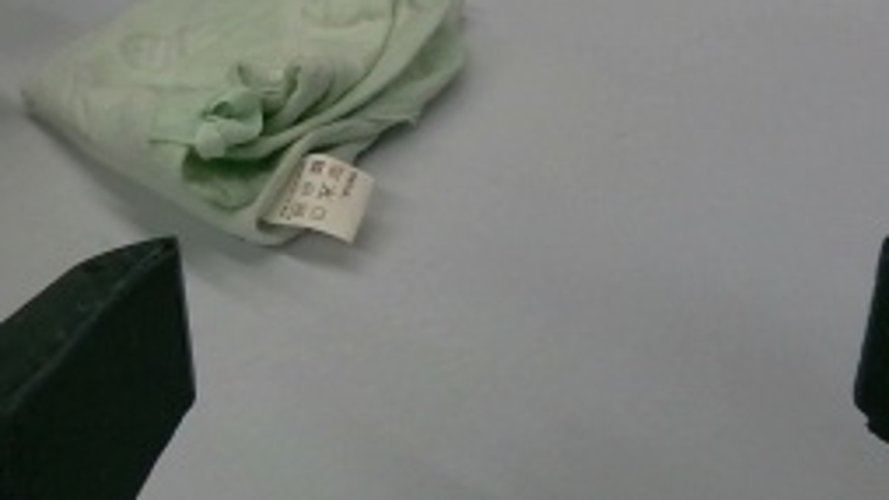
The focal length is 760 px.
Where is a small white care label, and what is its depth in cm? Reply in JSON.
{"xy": [327, 190], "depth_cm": 19.2}
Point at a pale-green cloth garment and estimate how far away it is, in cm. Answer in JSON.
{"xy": [169, 92], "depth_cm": 21.1}
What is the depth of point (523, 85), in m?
0.24
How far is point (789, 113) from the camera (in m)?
0.23
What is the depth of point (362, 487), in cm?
14.4
